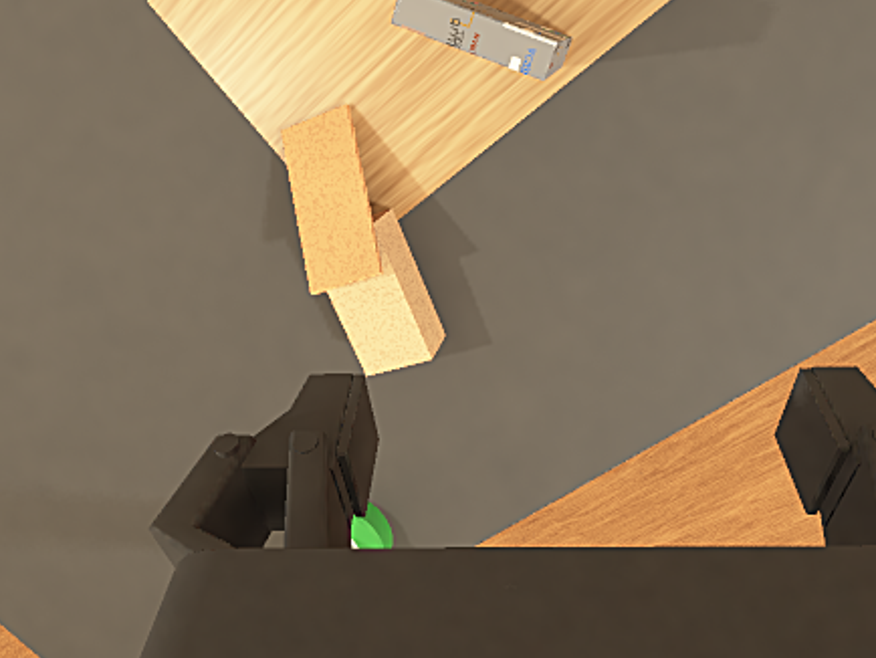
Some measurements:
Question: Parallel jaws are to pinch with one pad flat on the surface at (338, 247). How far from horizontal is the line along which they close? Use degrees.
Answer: 63

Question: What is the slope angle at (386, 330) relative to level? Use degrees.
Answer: 0

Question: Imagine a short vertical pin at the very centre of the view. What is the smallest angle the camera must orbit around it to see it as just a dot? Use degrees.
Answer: 30

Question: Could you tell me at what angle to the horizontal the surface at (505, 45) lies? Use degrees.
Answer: 0

